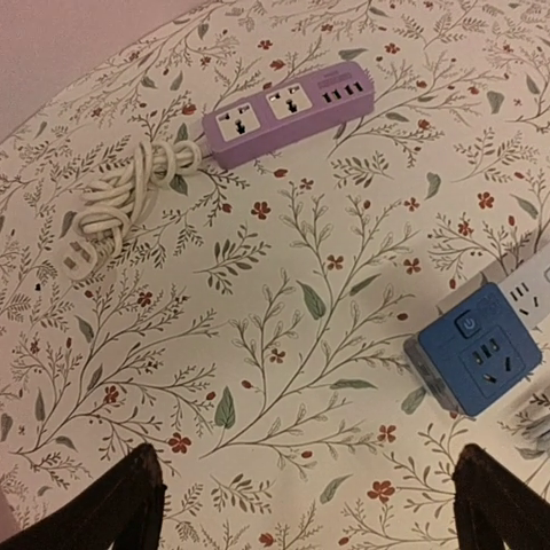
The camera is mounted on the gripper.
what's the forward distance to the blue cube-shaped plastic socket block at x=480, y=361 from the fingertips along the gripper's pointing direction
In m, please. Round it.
about 0.10 meters
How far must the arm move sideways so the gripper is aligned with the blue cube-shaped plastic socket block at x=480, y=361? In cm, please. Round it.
10 centimeters to the right
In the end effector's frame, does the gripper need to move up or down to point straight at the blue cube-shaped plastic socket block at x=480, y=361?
down
